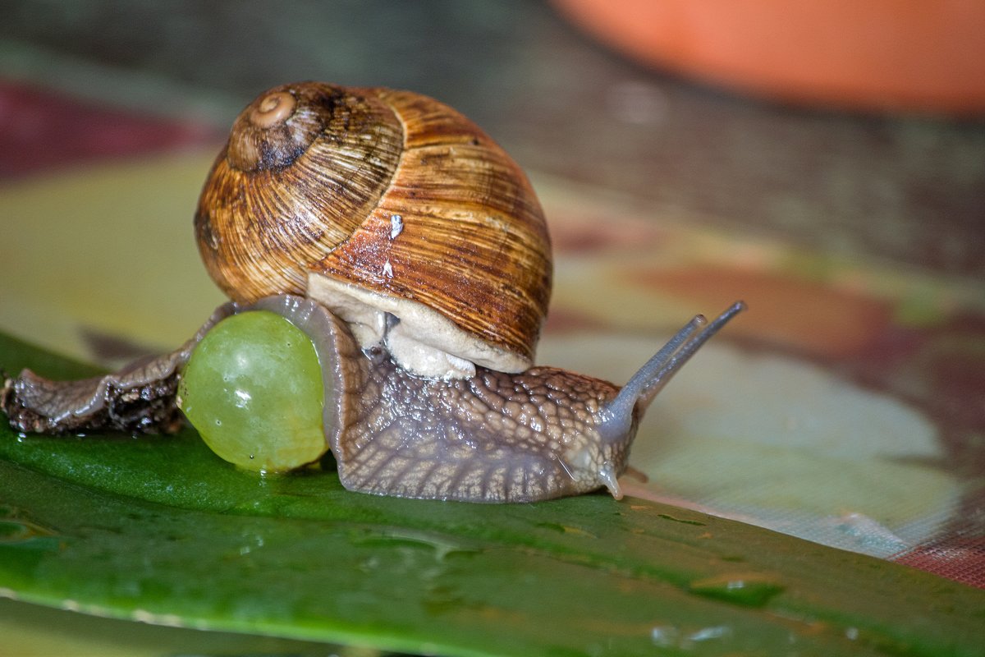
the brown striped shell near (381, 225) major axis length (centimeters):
4
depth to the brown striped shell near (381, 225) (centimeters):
17
